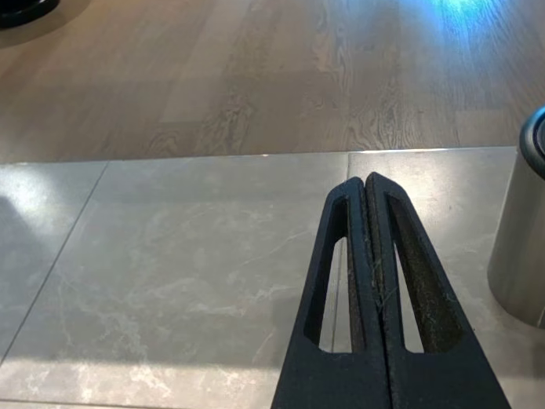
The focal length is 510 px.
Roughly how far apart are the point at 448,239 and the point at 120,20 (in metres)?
1.39

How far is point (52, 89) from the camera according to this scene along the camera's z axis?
60.95 inches

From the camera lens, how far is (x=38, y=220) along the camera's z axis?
116.1cm

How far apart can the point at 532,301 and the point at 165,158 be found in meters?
0.85

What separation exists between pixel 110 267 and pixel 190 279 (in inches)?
6.87

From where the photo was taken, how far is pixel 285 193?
3.504 ft

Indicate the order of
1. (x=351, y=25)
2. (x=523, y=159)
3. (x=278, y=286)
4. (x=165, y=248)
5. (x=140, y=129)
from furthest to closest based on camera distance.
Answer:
(x=351, y=25) > (x=140, y=129) > (x=165, y=248) > (x=278, y=286) > (x=523, y=159)

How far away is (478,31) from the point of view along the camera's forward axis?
135.7cm

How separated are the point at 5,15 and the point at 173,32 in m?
0.71

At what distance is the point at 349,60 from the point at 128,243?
0.76 meters

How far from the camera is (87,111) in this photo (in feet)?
4.68

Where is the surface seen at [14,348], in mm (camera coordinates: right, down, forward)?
(-456, 257, 945)

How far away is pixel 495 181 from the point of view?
0.98 m

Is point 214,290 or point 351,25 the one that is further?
point 351,25

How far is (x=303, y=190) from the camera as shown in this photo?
1.06 m

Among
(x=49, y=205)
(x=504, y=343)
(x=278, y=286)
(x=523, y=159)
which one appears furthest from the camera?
(x=49, y=205)

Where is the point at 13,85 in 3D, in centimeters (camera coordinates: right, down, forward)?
(-76.9, -35.4, 160.5)

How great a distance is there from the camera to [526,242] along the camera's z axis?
0.68m

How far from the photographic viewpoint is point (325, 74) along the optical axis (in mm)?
1344

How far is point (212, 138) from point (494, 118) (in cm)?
66.1

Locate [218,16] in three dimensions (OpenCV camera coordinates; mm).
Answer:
(-169, -606, 1674)

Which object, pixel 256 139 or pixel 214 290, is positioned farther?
pixel 256 139

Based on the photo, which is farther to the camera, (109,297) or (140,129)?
(140,129)
